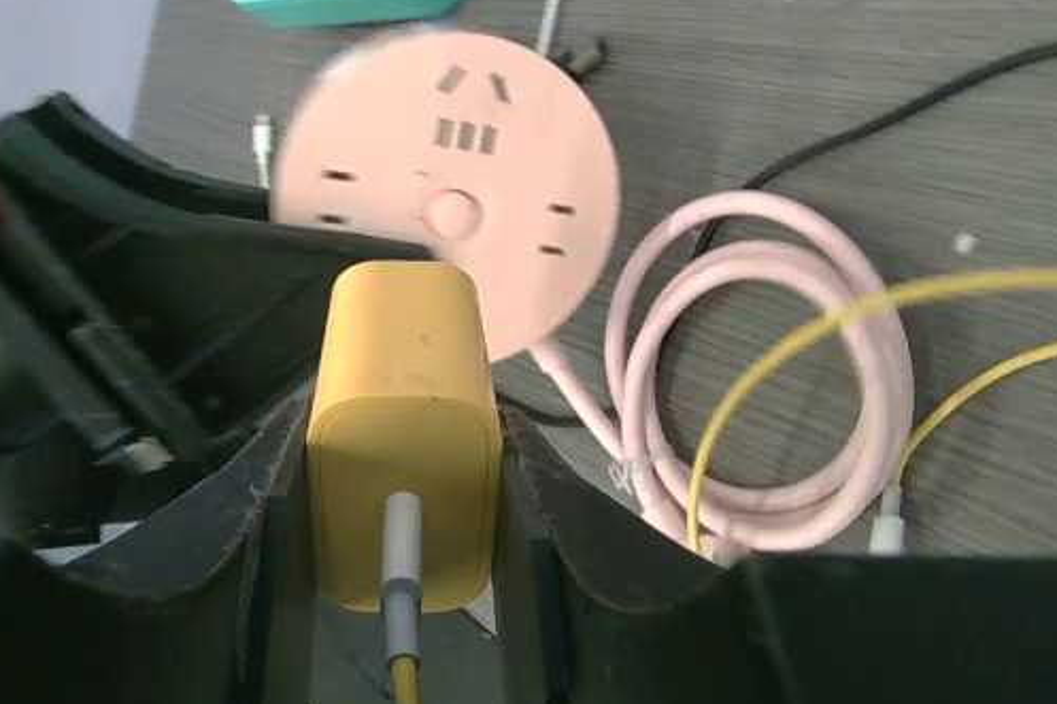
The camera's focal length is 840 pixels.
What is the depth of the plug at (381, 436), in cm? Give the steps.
Real size ~ 2.8 cm
Opposite edges: (307, 436), (502, 436)
Apparent size = 502 - 307 = 195 px
Distance = focal length * real size / apparent size = 840 * 2.8 / 195 = 12.1 cm
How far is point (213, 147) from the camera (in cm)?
54.1
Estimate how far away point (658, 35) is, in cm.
29.5
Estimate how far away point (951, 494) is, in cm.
21.7
